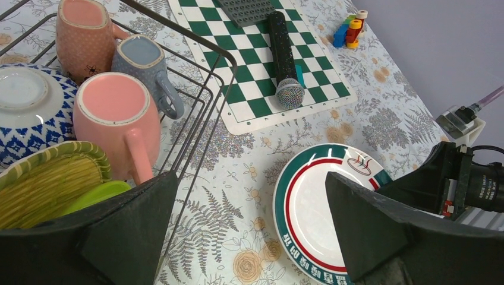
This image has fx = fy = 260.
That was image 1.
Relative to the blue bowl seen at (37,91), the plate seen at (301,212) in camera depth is farther.
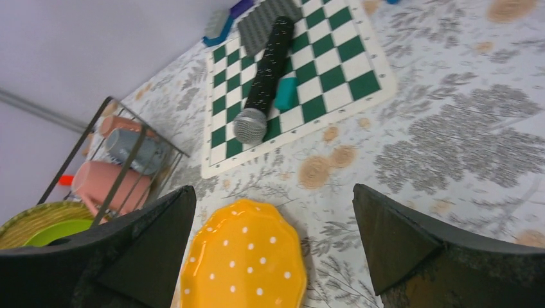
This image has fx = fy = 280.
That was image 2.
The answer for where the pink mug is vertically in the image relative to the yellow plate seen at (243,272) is up.
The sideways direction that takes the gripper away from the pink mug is right.
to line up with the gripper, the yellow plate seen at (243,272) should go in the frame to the right.
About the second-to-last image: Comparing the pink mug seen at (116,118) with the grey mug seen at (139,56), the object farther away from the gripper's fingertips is the grey mug.
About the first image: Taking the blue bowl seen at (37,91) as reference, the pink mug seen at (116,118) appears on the right side in the photo.
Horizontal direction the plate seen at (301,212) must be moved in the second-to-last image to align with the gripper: left.
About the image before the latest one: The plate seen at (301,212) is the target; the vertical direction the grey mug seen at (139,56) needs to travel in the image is down.
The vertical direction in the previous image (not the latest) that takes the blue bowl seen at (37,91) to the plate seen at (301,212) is down.
